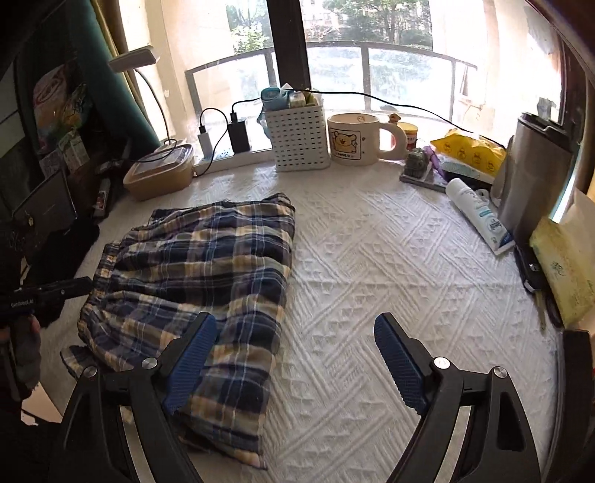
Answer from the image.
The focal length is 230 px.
Distance of the white tube from the lens, in mm? Not visible? Then just say 'null'.
Answer: approximately 215 mm
Find a big white bedspread. Give the pixel, then the depth in mm. Not visible? Then just say 'null'.
Answer: <372, 260>, 226 mm
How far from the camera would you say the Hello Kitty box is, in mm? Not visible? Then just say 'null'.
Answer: null
I want to know how far the point at <434, 282> is from the camera. Answer in mm.
Answer: approximately 193 mm
